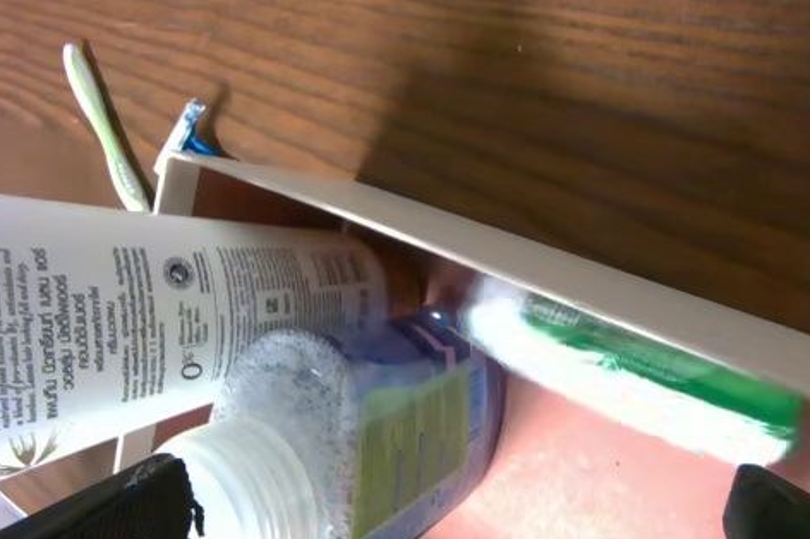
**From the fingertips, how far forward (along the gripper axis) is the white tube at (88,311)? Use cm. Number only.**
4

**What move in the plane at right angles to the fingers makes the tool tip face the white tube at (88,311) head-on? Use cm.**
8 to the left / 2 up

